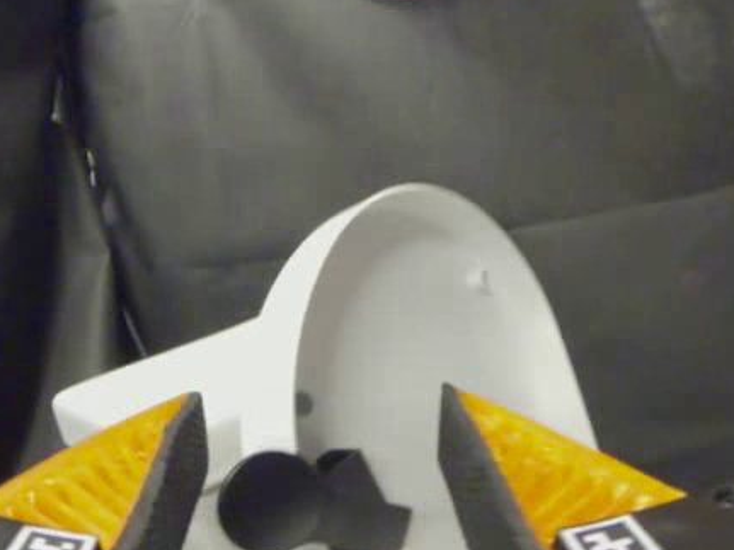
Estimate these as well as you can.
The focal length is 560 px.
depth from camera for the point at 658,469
60.8 cm

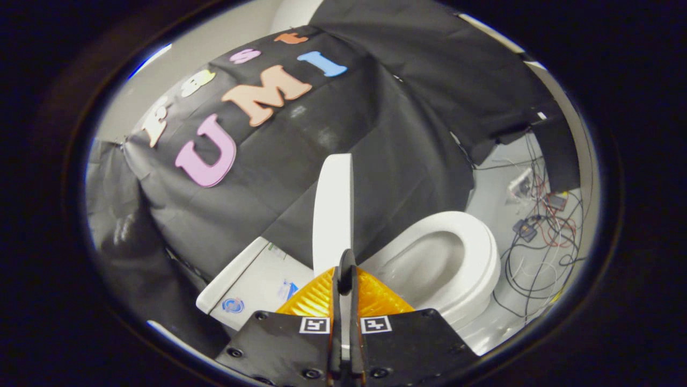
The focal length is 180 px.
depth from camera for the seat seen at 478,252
21.6 cm

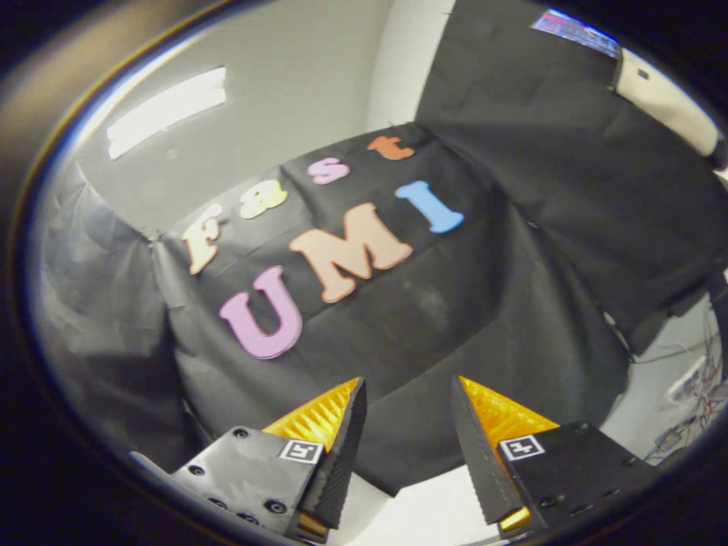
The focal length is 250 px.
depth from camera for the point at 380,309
70.9 cm

